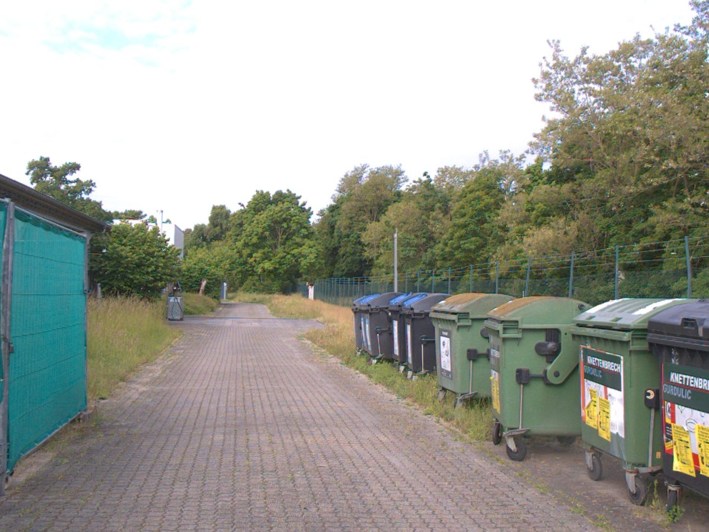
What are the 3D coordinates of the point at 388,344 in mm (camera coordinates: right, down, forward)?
(645, 1447, 16516)

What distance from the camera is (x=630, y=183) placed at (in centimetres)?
4340

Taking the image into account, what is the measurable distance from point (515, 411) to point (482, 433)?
1283 millimetres

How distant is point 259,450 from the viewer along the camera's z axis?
773 centimetres

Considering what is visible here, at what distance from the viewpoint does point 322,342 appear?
87.8 feet

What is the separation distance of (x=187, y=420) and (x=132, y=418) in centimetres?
63

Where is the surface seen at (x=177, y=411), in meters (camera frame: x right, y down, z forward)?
(-2.20, 1.72, 10.58)

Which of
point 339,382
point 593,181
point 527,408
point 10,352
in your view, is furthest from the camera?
point 593,181

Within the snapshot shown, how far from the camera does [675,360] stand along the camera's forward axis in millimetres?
5705

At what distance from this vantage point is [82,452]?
25.1 ft

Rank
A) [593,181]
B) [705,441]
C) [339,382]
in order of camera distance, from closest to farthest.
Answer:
[705,441] → [339,382] → [593,181]

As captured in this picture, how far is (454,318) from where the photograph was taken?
10349mm

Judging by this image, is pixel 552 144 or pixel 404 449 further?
pixel 552 144

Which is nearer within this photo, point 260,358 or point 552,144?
point 260,358

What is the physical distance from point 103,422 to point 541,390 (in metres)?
4.77

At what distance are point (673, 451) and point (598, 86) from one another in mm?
43819

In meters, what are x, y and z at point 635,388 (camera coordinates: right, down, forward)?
(2.03, 0.84, 6.19)

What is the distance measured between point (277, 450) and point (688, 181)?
39.8m

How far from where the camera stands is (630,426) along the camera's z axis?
6265 mm

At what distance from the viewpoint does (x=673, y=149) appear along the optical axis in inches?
1518

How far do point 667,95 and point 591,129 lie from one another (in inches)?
464

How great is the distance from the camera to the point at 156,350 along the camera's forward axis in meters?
20.2

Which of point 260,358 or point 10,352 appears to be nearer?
point 10,352
